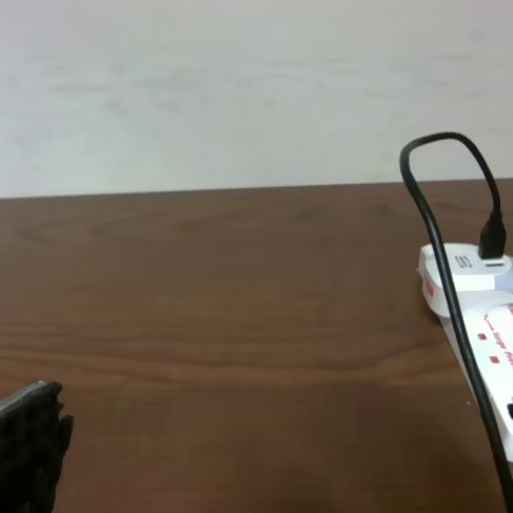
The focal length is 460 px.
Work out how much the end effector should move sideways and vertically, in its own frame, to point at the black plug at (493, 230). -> 152 millimeters right, 50 millimeters down.
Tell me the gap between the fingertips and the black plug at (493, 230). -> 285 millimeters.
